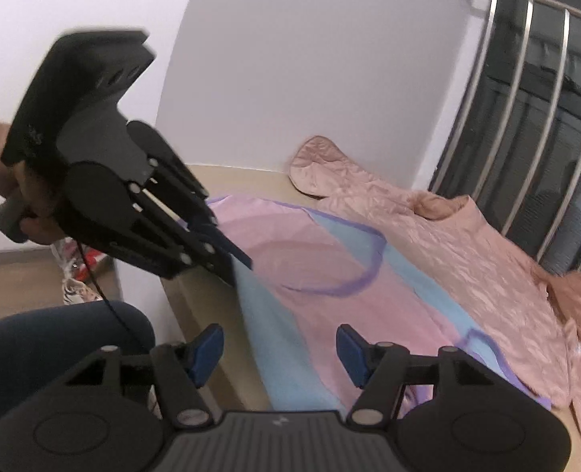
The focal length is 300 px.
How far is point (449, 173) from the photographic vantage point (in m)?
0.855

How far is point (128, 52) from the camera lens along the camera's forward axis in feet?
0.384

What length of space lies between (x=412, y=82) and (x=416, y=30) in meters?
0.172

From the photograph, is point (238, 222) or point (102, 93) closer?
point (102, 93)

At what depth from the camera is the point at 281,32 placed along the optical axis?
0.498m

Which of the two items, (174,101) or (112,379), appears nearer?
(112,379)

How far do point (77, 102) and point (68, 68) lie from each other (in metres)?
0.019

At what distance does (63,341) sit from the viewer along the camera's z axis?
235mm

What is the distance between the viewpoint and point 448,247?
53.9 cm

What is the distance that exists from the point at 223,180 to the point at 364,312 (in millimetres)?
355

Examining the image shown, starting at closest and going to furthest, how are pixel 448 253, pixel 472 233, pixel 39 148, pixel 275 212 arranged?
pixel 39 148 → pixel 275 212 → pixel 448 253 → pixel 472 233

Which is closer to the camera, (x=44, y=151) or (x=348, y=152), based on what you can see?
(x=44, y=151)

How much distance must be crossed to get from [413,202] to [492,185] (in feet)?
1.053

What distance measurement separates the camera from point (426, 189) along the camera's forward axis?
98.4cm

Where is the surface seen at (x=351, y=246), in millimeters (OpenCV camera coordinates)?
(81, 14, 391)

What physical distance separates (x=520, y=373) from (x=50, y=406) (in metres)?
0.395

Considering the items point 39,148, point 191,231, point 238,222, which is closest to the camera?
point 39,148

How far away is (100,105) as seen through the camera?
136mm

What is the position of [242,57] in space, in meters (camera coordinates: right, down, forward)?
(-0.088, -0.341, 0.487)

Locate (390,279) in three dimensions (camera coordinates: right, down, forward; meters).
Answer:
(0.119, 0.051, 0.338)

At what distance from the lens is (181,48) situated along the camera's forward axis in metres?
0.418

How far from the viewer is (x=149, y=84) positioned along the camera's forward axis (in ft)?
1.535

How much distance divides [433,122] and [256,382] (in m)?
1.044
